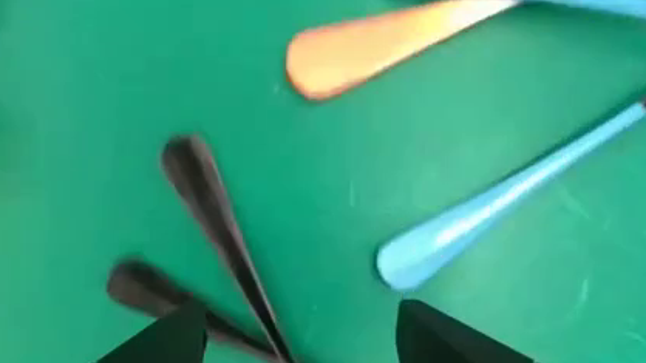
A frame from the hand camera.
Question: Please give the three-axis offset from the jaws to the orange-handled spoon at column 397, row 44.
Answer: 0.039 m to the right, 0.058 m up and 0.086 m forward

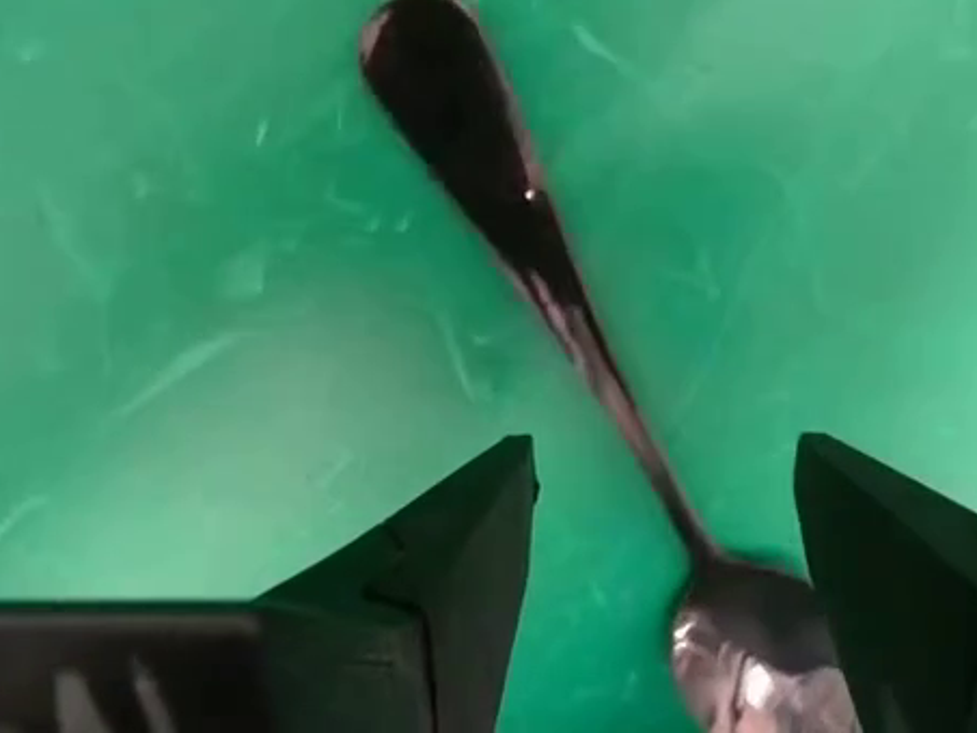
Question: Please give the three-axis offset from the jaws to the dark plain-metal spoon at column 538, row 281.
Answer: 0.019 m to the left, 0.025 m up and 0.020 m forward

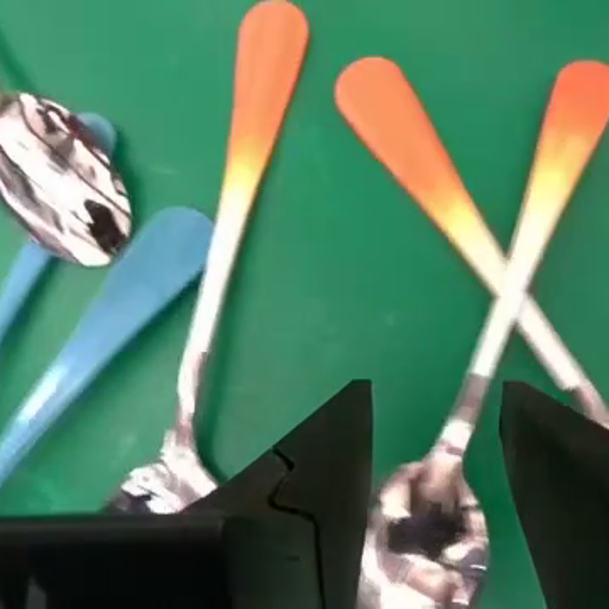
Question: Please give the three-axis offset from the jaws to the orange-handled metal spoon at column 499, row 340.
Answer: 0.019 m to the right, 0.000 m up and 0.032 m forward

